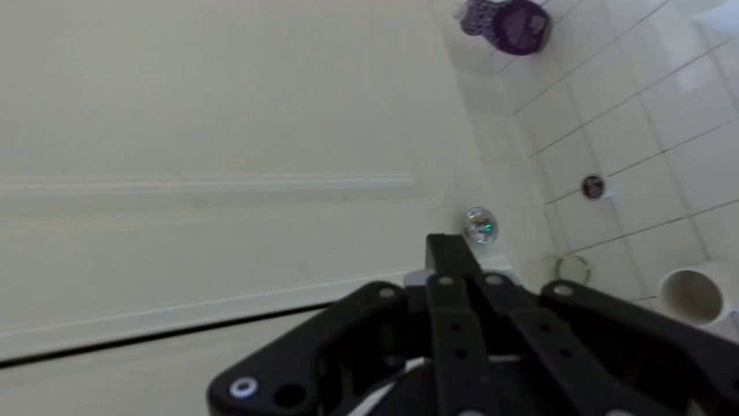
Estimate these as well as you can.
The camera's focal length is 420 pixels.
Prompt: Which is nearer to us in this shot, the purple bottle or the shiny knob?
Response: shiny knob

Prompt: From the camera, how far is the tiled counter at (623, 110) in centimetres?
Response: 74.9

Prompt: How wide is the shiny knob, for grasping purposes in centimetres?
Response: 2.7

